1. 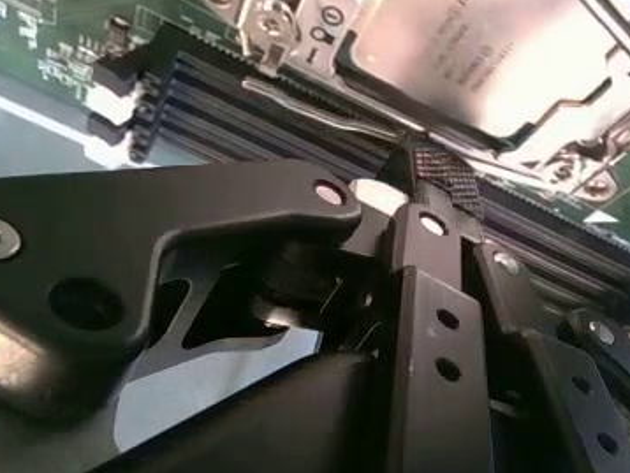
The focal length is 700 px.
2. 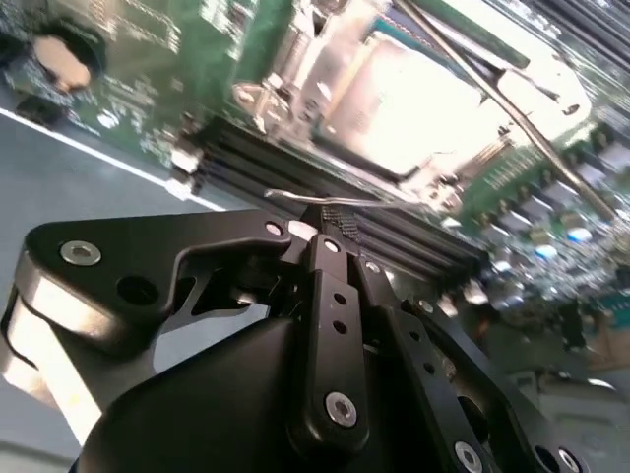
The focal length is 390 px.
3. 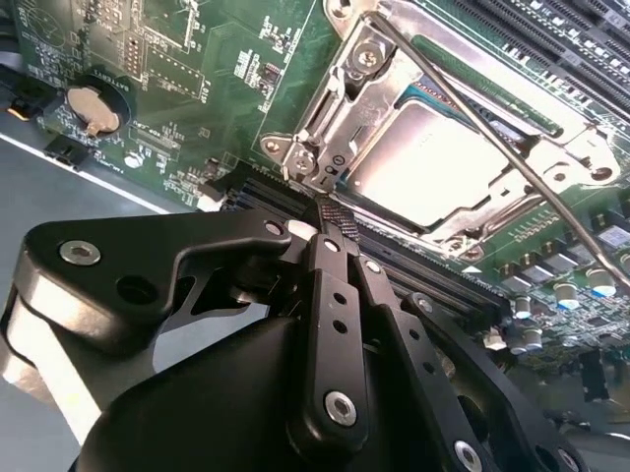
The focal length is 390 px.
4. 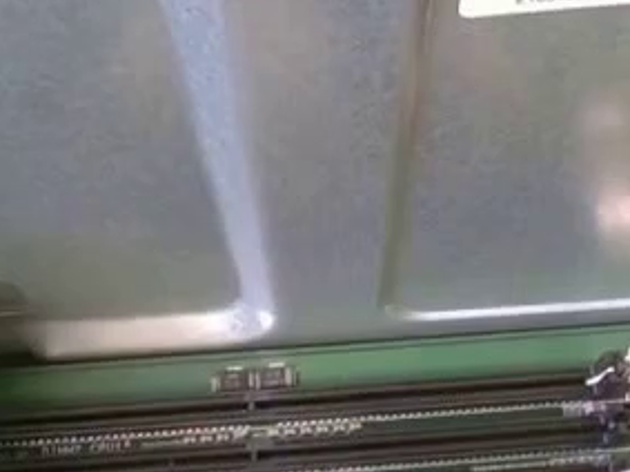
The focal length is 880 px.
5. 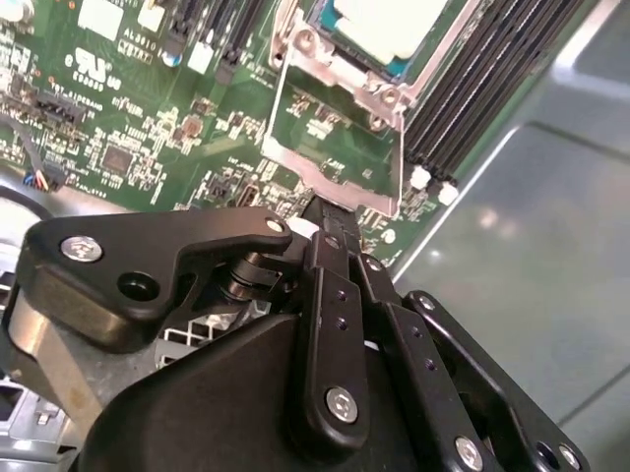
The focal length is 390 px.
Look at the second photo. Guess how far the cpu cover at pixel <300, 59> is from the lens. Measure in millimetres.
Approx. 122 millimeters
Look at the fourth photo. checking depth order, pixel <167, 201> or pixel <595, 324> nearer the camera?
Pixel <167, 201>
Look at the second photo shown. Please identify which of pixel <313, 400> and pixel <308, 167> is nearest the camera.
Pixel <313, 400>
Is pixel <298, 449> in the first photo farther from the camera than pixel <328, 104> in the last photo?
No
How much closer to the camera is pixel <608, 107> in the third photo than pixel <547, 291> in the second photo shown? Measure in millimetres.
95 millimeters
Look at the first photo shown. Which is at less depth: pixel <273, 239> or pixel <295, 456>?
Pixel <295, 456>
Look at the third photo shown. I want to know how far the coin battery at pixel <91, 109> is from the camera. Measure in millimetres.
Approx. 146 millimeters
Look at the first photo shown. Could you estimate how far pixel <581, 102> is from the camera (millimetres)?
Approx. 129 millimeters
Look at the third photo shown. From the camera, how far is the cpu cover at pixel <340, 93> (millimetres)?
Approx. 116 millimeters
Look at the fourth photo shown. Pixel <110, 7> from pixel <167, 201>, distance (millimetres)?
Approx. 45 millimeters
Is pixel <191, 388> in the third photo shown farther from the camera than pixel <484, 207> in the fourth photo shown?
No
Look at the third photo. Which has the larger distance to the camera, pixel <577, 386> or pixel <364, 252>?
Pixel <577, 386>
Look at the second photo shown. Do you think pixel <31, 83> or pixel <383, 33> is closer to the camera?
Pixel <383, 33>
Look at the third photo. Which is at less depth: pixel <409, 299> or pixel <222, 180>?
Pixel <409, 299>
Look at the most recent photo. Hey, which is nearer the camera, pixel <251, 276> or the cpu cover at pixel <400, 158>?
Pixel <251, 276>
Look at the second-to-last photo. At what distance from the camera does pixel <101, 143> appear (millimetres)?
Approx. 121 millimeters
